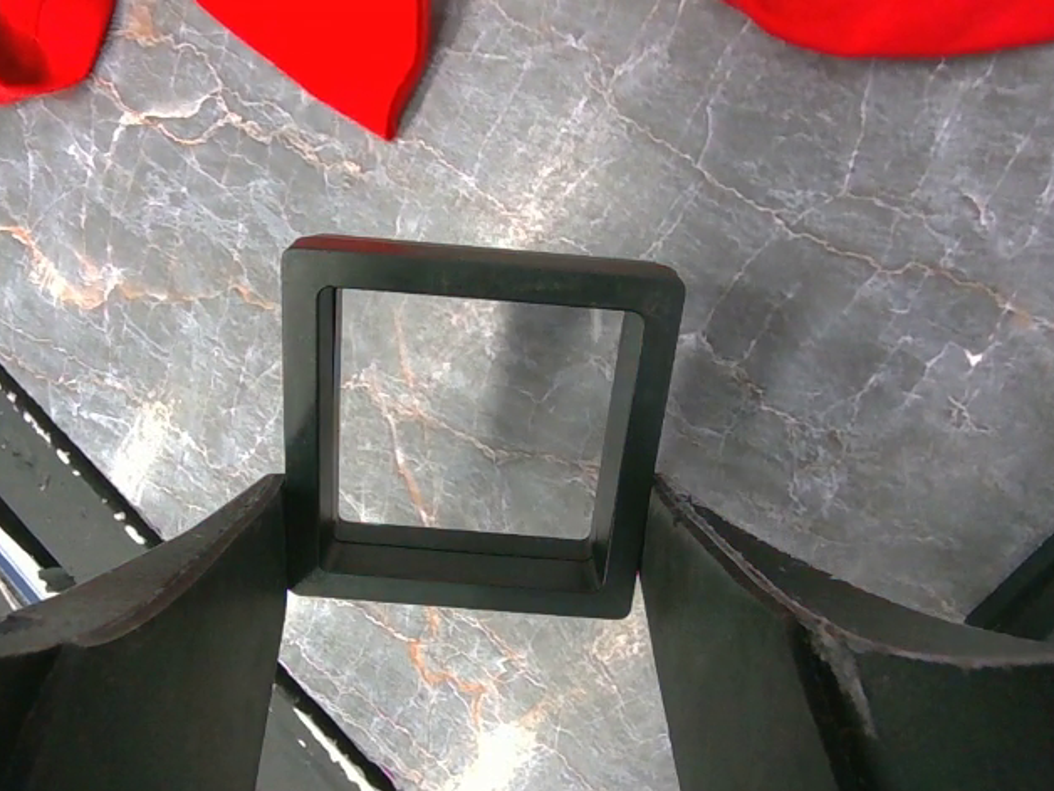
1. Width of the black square display box please. Report lengths in centimetres. Number only.
6.8
2. What's the depth to the black square display box? Report lengths in centimetres. Number only.
14.5
3. What's the camera's distance to the red cloth garment near (5, 51)? Report lengths in centimetres. Number only.
23.1
